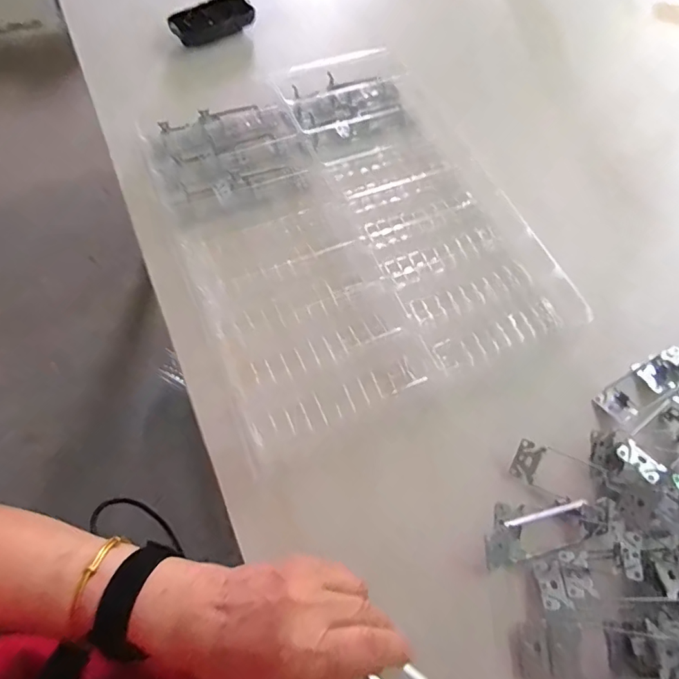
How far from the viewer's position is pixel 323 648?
0.267 meters

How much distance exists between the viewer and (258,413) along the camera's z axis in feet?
1.374

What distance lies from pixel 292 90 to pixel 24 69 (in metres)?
1.636

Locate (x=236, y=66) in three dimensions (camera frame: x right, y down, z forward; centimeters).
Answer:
(-13.6, -36.1, 62.3)

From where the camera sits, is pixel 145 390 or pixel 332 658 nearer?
pixel 332 658

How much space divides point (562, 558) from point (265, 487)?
0.788ft

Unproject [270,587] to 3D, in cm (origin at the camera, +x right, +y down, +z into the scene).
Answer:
(-4.3, 15.6, 29.7)

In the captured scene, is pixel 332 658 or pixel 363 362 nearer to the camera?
pixel 332 658

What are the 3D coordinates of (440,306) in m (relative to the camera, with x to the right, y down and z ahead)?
(0.100, -0.033, 0.465)

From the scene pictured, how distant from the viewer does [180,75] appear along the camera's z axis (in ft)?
2.012

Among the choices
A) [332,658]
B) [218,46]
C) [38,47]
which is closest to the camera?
[332,658]

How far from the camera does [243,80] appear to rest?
61.8 cm

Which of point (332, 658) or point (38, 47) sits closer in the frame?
point (332, 658)

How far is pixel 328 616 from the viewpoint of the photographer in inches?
11.27

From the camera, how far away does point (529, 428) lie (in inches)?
16.01

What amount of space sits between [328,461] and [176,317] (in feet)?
0.645

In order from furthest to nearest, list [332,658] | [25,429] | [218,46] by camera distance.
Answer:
[25,429], [218,46], [332,658]

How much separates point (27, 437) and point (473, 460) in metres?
1.105

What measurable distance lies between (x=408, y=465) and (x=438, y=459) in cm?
2.7

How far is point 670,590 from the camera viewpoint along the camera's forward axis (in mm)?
335

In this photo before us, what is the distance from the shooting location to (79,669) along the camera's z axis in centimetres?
36.0

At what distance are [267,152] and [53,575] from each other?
44.9 cm

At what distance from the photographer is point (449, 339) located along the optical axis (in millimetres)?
449
